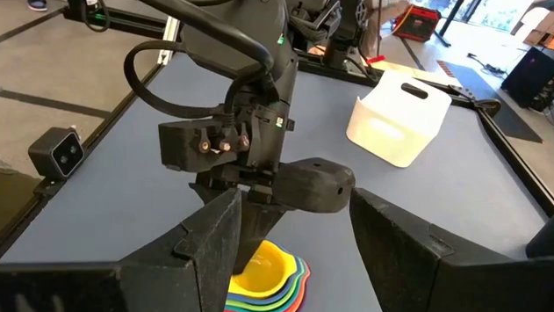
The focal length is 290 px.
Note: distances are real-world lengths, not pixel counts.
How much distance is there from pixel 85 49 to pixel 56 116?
83.7 centimetres

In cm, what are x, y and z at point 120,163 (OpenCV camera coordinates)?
(-20.9, 1.1, 38.3)

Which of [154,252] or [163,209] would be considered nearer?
[154,252]

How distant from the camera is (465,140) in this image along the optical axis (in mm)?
600

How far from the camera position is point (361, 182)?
1.465 ft

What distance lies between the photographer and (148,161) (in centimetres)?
39.6

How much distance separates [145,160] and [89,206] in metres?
0.090

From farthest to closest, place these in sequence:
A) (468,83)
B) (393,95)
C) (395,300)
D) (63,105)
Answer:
(468,83), (63,105), (393,95), (395,300)

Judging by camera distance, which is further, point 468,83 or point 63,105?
point 468,83

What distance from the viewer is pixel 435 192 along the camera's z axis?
1.520 feet

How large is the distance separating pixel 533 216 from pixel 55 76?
235.7cm

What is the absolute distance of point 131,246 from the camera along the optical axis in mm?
306

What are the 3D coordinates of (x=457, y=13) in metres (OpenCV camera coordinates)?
(2.679, -2.107, 4.218)

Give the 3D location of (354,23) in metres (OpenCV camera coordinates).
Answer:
(0.157, -0.269, 0.583)

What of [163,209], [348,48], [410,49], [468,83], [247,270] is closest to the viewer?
[247,270]

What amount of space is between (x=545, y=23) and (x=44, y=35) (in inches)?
224.84

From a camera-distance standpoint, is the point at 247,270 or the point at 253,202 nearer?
the point at 253,202

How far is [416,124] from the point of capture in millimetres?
447

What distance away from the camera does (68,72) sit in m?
1.869

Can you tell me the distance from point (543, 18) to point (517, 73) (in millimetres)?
1459

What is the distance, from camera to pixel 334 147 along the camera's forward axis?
496 millimetres

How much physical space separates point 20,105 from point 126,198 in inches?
68.96

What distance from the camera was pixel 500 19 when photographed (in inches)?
160.81
